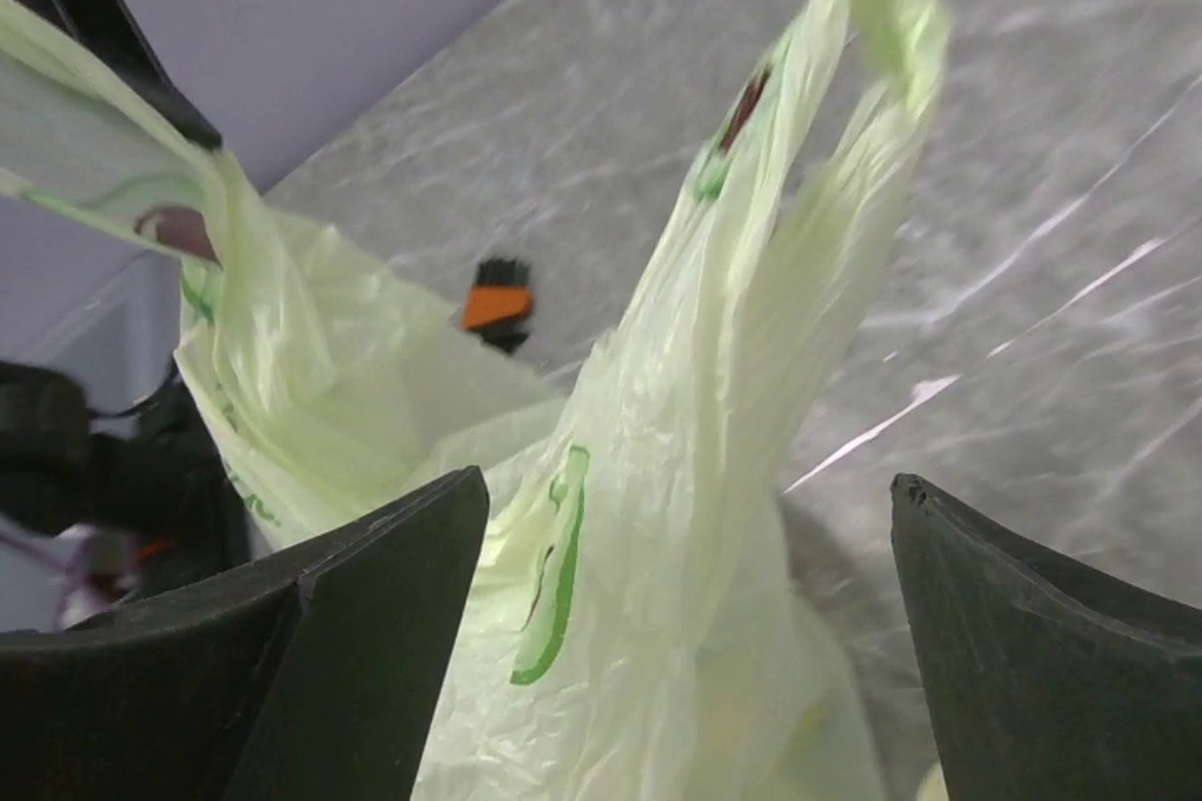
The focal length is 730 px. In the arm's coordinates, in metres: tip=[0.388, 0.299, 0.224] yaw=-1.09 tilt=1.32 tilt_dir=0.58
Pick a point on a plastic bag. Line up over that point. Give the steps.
Plastic bag: pixel (651, 683)
Spot straight below the gripper: (700, 500)
Gap right in the picture ~ -0.021 m
Gap up in the picture ~ -0.035 m
Picture right, in the arm's axes = (cos(yaw), sin(yaw)) = (cos(-1.09), sin(-1.09)) = (0.462, -0.887)
Picture up, in the arm's axes = (-sin(yaw), cos(yaw)) = (0.887, 0.462)
Move = gap right * picture right + gap up * picture up = -0.021 * (0.462, -0.887) + (-0.035) * (0.887, 0.462) = (-0.041, 0.002) m
Goal = tip + move = (0.388, 0.299) + (-0.041, 0.002) = (0.347, 0.301) m
Length of the move = sqrt((-0.041)**2 + 0.002**2) = 0.041 m
Lined up to begin with (within 0.02 m)? 0.041 >= 0.02, so no
